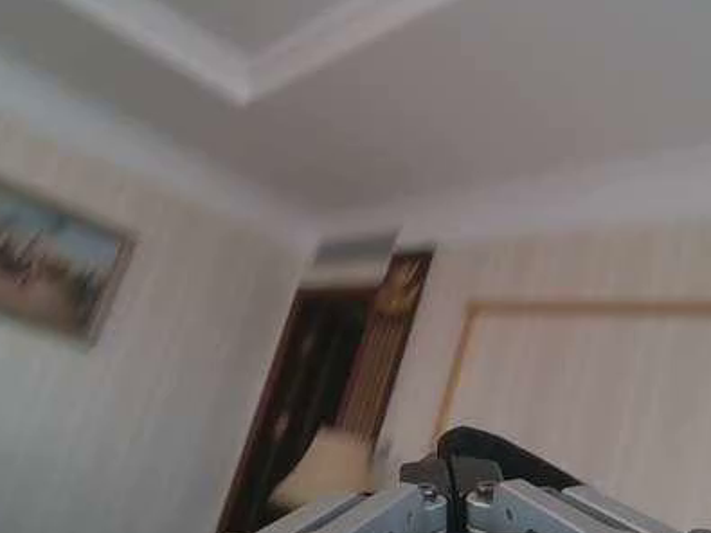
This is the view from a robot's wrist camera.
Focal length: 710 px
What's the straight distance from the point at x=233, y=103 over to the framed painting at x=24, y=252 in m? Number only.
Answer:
1.25
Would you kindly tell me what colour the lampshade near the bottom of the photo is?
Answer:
The lampshade is cream or beige.
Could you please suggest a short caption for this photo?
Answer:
Blurry, tilted view of a room corner
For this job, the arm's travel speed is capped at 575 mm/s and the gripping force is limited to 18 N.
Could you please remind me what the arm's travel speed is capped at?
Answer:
The arm's travel speed is capped at 575 mm/s.
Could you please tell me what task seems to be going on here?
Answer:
No clear task is visible, as the gripper is just being moved around a room with nothing in its grasp.
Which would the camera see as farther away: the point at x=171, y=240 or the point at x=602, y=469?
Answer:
point at x=171, y=240
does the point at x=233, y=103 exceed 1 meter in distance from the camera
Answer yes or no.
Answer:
yes
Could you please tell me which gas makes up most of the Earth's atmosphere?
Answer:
Nitrogen
